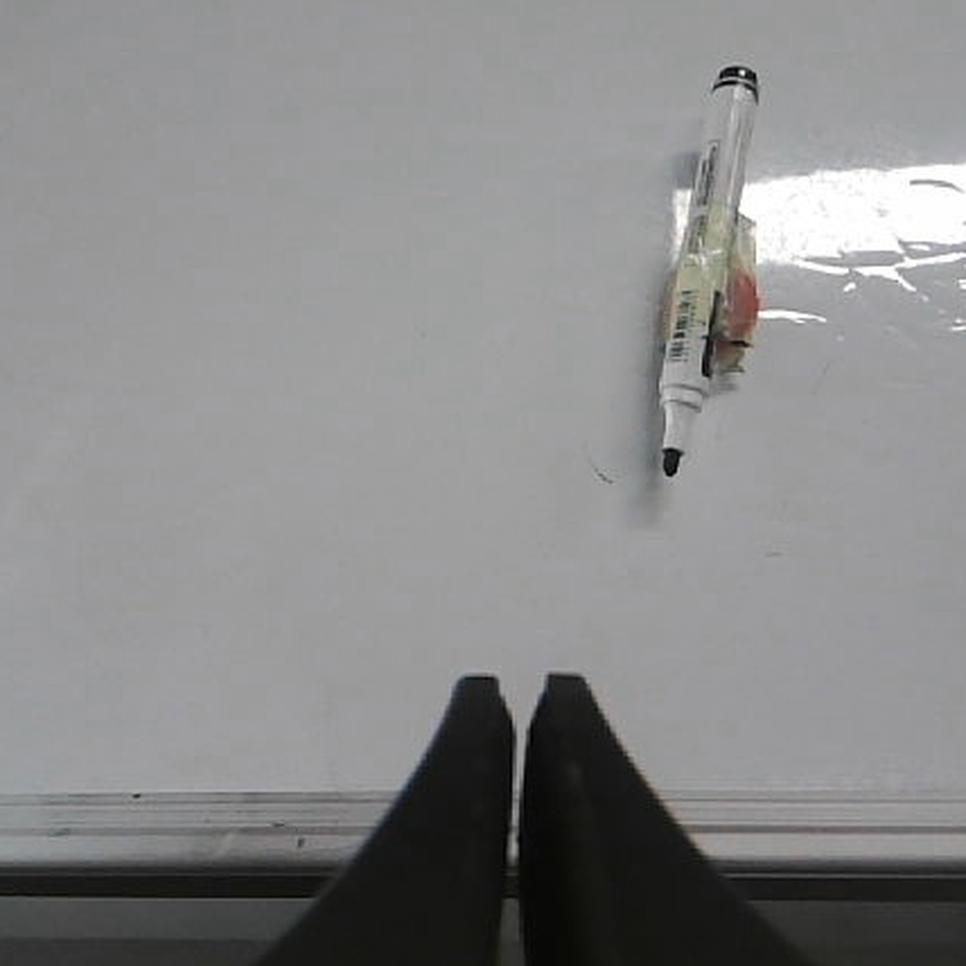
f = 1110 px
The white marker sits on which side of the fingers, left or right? Right.
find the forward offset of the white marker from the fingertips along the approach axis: Approx. 234mm.
